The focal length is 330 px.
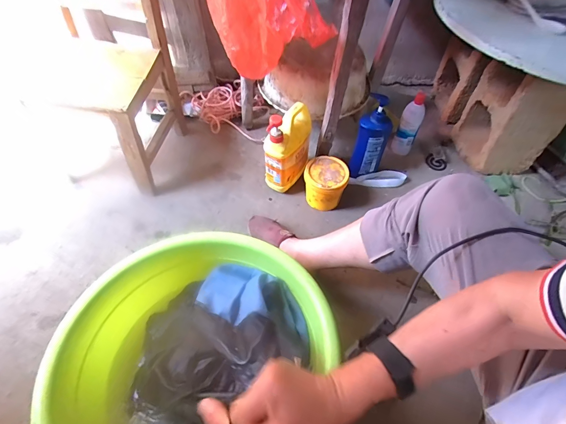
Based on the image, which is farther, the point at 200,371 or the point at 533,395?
the point at 200,371

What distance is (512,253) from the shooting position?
0.41 metres

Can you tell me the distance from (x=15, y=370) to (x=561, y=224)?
129.8 centimetres

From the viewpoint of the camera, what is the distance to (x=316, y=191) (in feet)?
2.71

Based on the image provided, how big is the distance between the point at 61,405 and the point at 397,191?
84.4 cm

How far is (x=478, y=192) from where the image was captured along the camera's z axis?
1.445 feet

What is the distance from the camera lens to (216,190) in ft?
3.06

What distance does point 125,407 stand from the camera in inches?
22.56

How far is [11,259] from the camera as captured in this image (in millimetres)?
810

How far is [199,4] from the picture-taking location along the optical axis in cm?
89.7

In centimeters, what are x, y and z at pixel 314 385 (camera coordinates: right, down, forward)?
(3.2, 16.9, 32.0)

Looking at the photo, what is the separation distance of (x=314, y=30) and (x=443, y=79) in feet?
2.34

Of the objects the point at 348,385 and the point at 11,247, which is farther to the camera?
the point at 11,247

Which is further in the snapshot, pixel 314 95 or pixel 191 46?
pixel 191 46

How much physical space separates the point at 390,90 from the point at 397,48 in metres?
0.15

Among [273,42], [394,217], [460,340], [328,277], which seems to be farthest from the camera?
[328,277]

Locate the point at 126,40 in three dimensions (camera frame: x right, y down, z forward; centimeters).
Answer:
(-42.8, -47.8, 96.7)

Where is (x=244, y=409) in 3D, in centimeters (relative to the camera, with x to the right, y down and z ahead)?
(-3.4, 18.1, 30.6)

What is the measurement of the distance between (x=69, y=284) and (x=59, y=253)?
9.4cm

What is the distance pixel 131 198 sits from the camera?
0.90 m

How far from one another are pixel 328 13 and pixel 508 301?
1001mm

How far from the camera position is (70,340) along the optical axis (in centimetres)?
52.4

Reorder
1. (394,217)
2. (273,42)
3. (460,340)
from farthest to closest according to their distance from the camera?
(273,42)
(394,217)
(460,340)
